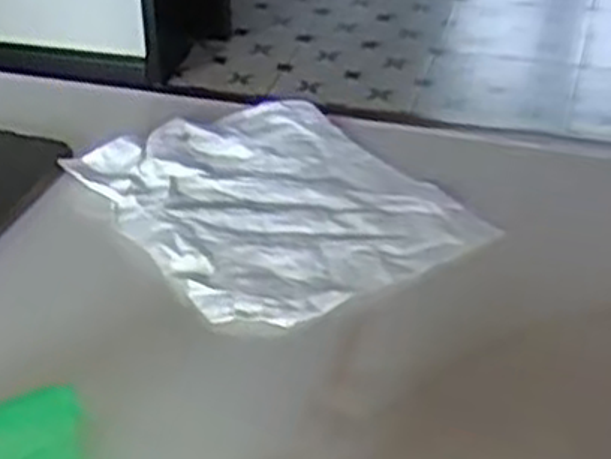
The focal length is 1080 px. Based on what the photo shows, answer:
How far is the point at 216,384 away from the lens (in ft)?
1.476

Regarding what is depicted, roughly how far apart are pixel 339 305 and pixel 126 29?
2095 millimetres

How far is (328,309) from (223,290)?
5.0 cm

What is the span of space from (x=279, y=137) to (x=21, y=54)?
87.03 inches

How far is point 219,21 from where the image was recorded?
9.033 feet

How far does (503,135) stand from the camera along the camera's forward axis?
2.552m

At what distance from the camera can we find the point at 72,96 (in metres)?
0.706

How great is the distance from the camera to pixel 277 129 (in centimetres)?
62.5

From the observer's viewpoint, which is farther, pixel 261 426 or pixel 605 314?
pixel 605 314

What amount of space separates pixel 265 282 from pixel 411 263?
7.3 cm

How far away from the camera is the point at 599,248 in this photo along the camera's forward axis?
547 millimetres

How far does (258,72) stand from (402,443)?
93.88 inches

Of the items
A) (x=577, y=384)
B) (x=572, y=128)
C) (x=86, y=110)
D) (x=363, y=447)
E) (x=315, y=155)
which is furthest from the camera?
(x=572, y=128)

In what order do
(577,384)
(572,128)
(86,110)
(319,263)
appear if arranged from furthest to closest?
(572,128), (86,110), (319,263), (577,384)

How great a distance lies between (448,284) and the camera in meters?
0.526

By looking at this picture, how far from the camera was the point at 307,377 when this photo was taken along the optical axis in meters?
0.456

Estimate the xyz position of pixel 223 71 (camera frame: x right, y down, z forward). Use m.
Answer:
(-0.205, -0.394, 2.719)

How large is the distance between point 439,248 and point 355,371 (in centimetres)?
10.7

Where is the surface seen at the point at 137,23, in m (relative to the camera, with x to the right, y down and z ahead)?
(-0.378, -0.462, 2.428)

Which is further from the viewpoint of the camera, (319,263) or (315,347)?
(319,263)

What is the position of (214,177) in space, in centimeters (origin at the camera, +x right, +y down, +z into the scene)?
(-4.9, -2.8, 58.9)

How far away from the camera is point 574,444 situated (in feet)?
1.454

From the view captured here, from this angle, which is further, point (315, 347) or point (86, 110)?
point (86, 110)
